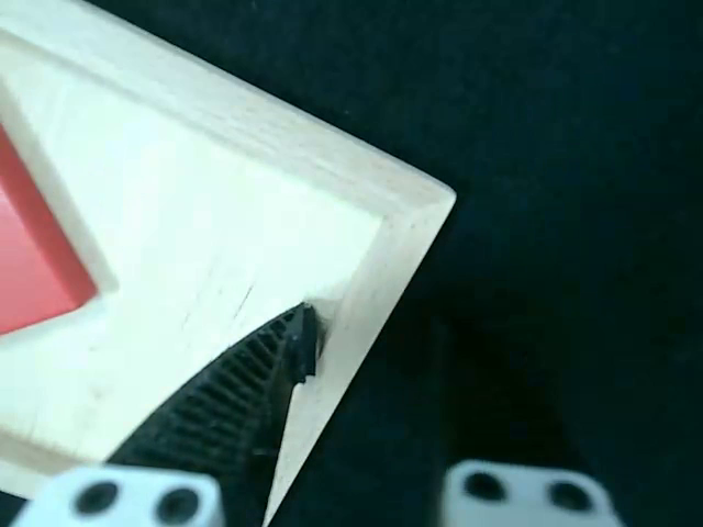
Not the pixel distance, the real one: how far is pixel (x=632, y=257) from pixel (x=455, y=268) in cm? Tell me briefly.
Going straight from pixel (x=632, y=257) to pixel (x=455, y=268) covers 3.9cm.
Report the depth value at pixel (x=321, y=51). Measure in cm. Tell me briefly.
The camera sees pixel (x=321, y=51) at a depth of 9.7cm.
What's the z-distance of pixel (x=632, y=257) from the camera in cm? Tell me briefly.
From the viewpoint of this photo, pixel (x=632, y=257) is 11.2cm away.
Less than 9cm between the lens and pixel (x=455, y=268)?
Nope.
